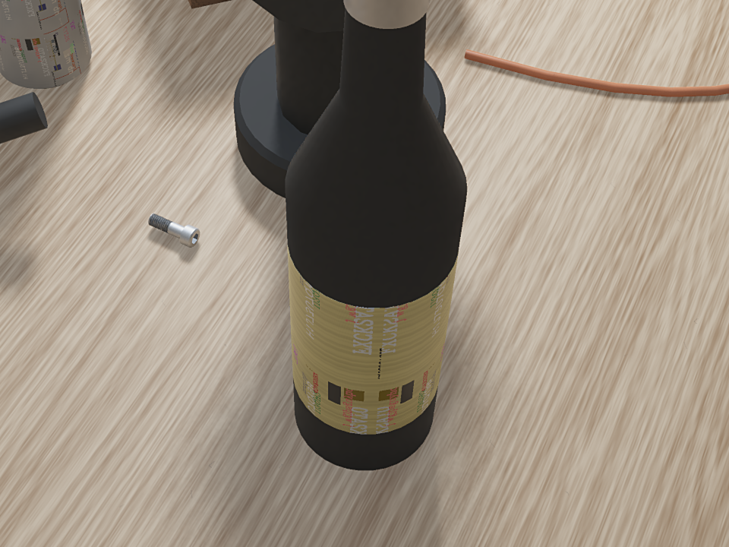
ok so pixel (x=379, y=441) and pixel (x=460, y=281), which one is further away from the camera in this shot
Pixel (x=460, y=281).

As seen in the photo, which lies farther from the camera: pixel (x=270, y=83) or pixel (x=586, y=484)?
Pixel (x=270, y=83).

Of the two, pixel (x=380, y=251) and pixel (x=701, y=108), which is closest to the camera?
Pixel (x=380, y=251).

